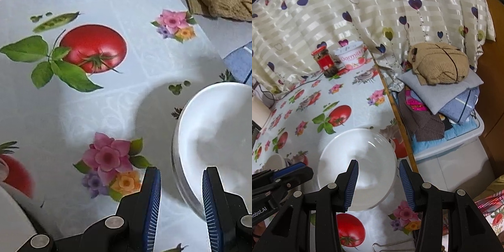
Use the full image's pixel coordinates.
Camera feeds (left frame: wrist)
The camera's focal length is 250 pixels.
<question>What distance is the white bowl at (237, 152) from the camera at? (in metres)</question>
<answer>From where the picture was taken, the white bowl at (237, 152) is about 0.171 metres away.</answer>
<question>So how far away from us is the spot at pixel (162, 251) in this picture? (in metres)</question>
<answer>The spot at pixel (162, 251) is at a depth of 0.167 metres.</answer>
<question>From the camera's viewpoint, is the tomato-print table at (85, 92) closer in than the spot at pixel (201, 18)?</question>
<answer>yes</answer>
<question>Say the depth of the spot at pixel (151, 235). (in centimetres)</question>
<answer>The spot at pixel (151, 235) sits 8.4 centimetres from the camera.</answer>
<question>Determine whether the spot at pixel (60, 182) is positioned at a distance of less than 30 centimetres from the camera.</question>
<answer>yes</answer>
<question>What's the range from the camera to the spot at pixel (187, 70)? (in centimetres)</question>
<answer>In camera coordinates, the spot at pixel (187, 70) has a depth of 24.4 centimetres.</answer>
